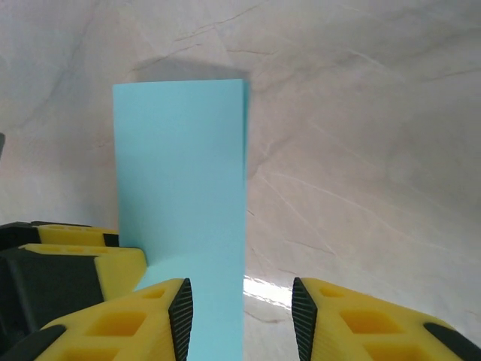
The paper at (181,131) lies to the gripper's left.
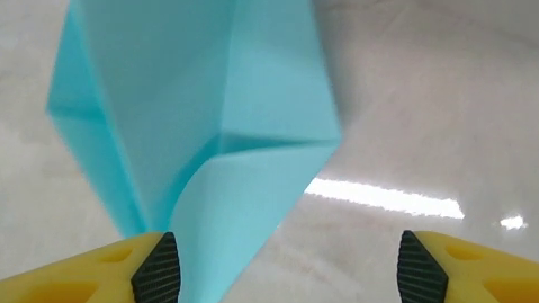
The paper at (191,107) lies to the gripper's left.
